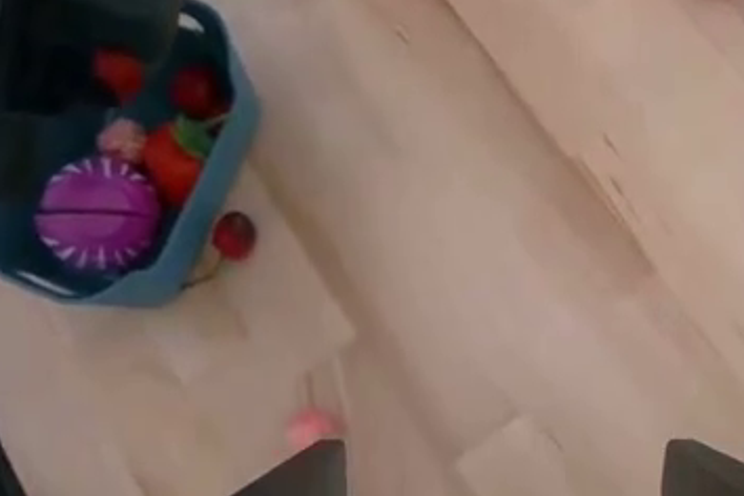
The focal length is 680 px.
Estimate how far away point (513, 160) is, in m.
0.35
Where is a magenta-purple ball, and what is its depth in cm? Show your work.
Pixel: (99, 217)
Opposite edges: (97, 158), (97, 270)
Size in the image = 270 - 158 = 112 px
Actual size: about 5.5 cm
Depth = focal length * actual size / size in the image = 680 * 5.5 / 112 = 33.4 cm
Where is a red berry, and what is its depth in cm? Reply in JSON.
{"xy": [234, 232], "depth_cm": 34.7}
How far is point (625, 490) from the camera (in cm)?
32.0
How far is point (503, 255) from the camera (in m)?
0.34
